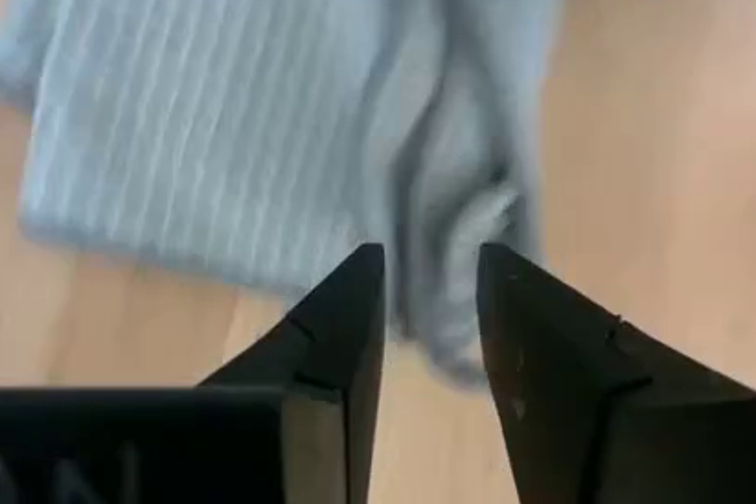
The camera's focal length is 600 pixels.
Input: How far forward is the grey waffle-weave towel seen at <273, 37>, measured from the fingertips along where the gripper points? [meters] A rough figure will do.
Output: roughly 0.09 m
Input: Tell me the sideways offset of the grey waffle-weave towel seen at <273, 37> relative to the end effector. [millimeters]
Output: 43 mm to the left
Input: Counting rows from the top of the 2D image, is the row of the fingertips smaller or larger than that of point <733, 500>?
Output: smaller
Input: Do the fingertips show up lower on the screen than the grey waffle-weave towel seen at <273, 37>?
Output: yes
